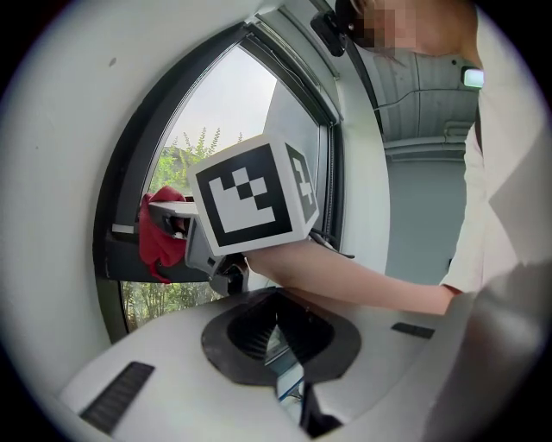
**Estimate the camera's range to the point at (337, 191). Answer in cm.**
61.9 cm.

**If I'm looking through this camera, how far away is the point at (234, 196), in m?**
0.090 m.

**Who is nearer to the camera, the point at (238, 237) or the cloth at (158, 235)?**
The point at (238, 237).

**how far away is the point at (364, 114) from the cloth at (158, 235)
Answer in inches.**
42.4 in.

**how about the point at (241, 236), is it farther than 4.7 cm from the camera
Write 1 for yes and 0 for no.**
1

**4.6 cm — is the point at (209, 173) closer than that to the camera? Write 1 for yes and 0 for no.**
0

